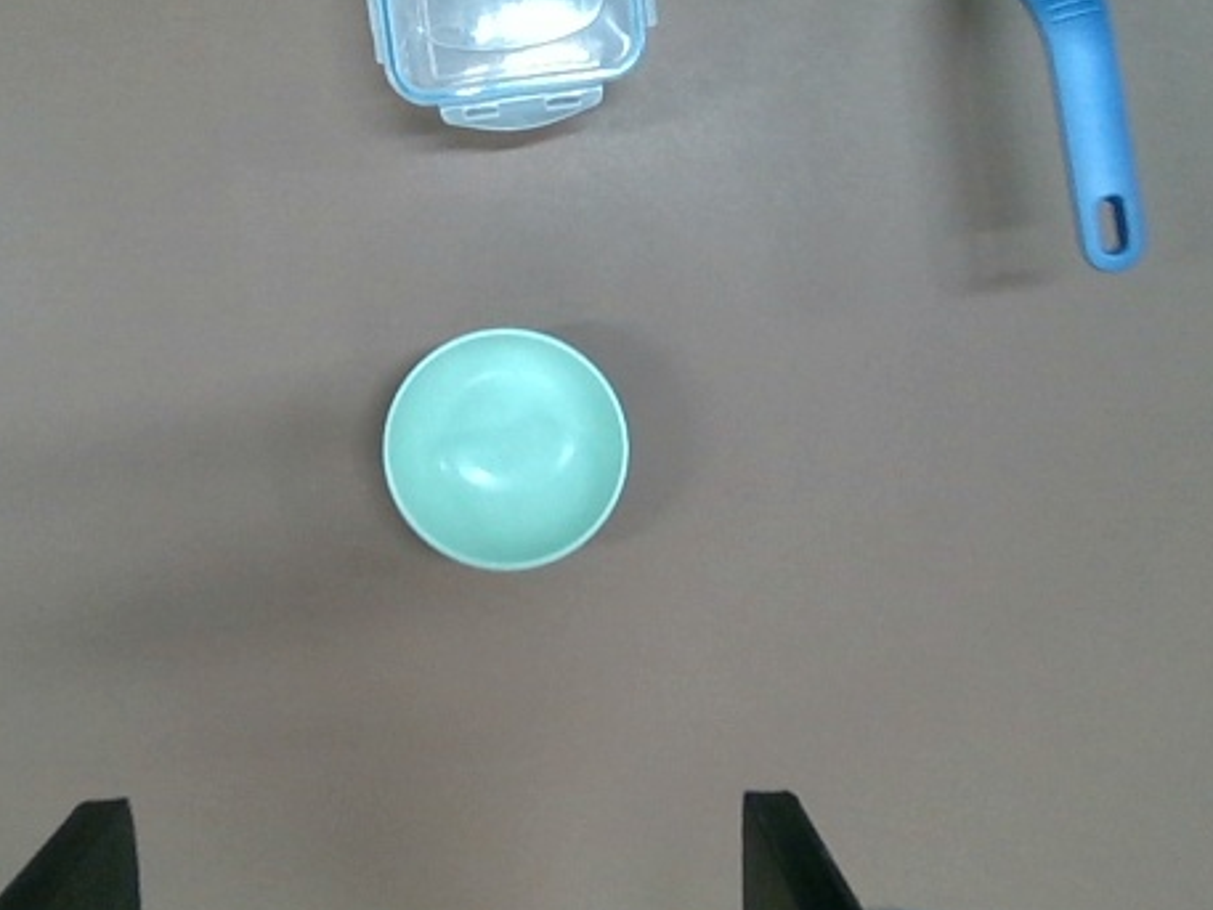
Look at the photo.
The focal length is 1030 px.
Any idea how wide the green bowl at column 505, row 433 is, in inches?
5.5 inches.

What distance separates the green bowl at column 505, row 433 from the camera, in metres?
0.610 metres.

